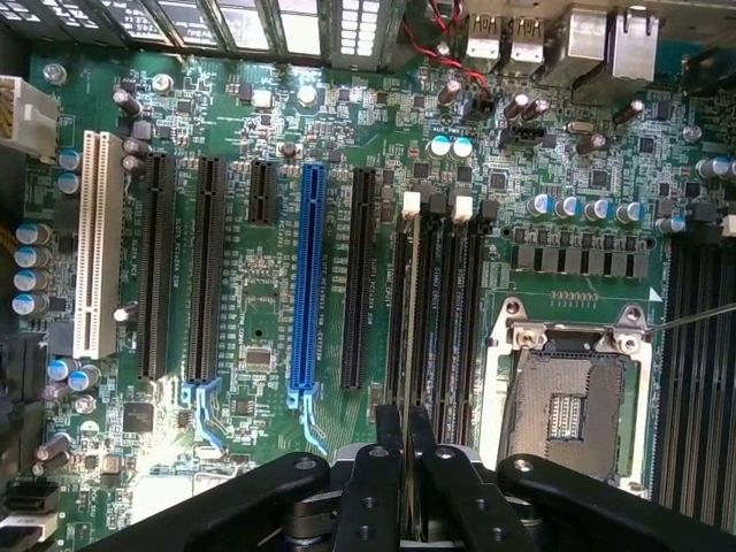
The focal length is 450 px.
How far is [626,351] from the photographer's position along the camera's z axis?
0.639ft

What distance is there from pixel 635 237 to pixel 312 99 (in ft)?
0.501

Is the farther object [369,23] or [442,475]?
[369,23]

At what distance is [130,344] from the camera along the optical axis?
185mm

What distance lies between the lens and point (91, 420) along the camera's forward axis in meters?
0.184

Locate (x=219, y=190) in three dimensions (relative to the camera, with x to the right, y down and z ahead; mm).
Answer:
(-59, -36, 180)

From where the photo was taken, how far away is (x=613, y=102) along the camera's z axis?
0.193 metres

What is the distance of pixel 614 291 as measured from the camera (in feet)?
0.652

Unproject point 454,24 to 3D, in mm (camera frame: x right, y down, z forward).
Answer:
(34, -100, 174)

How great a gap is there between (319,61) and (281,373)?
12.9 cm

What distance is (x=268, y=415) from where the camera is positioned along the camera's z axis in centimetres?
19.0

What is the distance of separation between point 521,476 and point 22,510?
0.631ft

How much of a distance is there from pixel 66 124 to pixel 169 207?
54mm

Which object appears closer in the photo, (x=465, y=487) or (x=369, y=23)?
(x=465, y=487)

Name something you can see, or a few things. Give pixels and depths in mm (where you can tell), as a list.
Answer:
- ram [409, 321]
- green motherboard [254, 345]: 189 mm
- white latch [412, 204]: 173 mm
- empty processor socket [569, 397]: 197 mm

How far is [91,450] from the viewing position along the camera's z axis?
18.4 cm

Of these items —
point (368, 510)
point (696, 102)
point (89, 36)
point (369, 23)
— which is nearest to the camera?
point (368, 510)

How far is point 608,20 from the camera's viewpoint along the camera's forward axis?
0.551 ft
